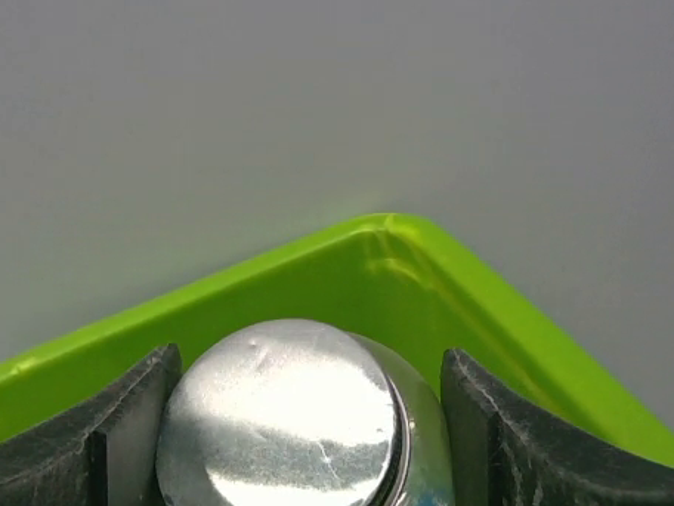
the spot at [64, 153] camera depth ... 294 millimeters
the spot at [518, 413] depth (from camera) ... 96 millimeters
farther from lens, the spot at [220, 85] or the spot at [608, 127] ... The spot at [608, 127]
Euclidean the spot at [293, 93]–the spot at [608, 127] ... 189 millimeters
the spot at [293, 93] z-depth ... 305 millimeters
